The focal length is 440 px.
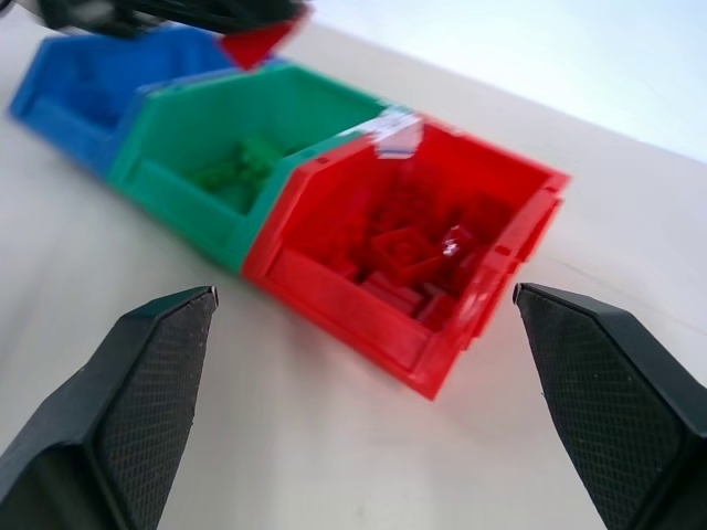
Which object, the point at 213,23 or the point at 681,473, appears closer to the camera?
the point at 681,473

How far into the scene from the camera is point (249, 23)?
170 mm

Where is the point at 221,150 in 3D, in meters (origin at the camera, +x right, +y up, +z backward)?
(-0.095, 0.086, -0.330)

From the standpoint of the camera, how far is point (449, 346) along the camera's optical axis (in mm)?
200

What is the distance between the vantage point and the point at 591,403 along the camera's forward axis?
73 mm

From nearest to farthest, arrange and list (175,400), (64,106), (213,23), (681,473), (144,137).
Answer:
1. (681,473)
2. (175,400)
3. (213,23)
4. (144,137)
5. (64,106)

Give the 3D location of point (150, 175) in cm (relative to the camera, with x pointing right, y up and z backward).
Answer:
(-12.1, 5.5, -26.8)

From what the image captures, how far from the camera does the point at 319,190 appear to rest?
24.4 cm

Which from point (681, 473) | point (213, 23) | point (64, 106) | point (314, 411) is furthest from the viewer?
point (64, 106)

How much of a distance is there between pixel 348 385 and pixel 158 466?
0.161m

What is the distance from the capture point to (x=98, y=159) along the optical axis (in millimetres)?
278

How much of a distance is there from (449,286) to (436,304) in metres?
0.021

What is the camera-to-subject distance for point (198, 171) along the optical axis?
12.60 inches

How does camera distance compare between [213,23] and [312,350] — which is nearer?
[213,23]

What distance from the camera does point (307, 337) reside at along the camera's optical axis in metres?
0.246

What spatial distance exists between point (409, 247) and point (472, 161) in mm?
90

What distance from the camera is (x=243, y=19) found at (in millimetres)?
169

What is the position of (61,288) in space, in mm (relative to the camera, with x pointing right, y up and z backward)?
(-162, -14, -245)

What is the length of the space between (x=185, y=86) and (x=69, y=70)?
114 mm

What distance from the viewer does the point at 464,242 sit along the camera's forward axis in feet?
0.921

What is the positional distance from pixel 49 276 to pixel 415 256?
0.216m

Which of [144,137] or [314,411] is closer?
[314,411]

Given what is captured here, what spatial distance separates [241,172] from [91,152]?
10.2 centimetres
